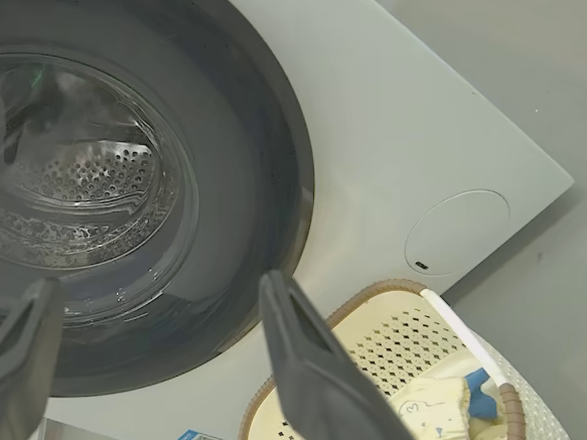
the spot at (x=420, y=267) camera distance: 57.7cm
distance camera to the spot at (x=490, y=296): 61.0cm
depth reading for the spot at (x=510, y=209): 56.2cm
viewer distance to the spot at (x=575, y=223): 58.5cm
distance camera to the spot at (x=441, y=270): 58.7cm
